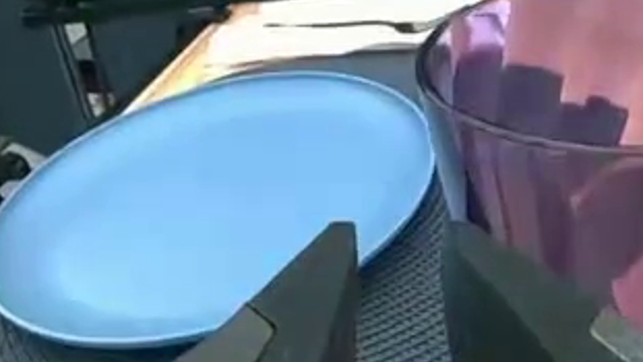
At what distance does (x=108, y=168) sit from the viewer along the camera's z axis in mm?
456

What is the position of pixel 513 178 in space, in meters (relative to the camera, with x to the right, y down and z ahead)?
(0.034, 0.000, 0.117)

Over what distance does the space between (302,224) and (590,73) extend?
217 millimetres

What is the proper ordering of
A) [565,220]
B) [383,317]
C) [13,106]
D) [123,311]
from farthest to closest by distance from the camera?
[13,106] > [123,311] > [383,317] > [565,220]

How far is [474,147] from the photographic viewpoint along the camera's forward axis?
0.399 ft

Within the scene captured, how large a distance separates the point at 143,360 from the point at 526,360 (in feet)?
0.857

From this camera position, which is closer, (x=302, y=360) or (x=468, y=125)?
(x=302, y=360)

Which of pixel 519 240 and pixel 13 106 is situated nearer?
pixel 519 240

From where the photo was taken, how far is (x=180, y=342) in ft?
0.968

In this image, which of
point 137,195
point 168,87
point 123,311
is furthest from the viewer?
point 168,87

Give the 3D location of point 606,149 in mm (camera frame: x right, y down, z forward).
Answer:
(45, -5, 104)

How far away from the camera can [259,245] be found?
36.2cm

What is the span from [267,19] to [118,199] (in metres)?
0.308

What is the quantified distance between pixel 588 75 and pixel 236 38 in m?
0.501

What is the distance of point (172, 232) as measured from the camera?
15.30 inches

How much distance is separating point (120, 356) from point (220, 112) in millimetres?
233

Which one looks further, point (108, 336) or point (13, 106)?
point (13, 106)

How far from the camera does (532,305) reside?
0.076 m

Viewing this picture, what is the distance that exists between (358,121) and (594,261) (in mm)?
331

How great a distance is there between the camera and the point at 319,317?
0.237ft

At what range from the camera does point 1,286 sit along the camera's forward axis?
348mm

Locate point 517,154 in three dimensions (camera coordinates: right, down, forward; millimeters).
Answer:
(34, -5, 114)

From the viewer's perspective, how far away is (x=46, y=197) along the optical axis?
426 millimetres
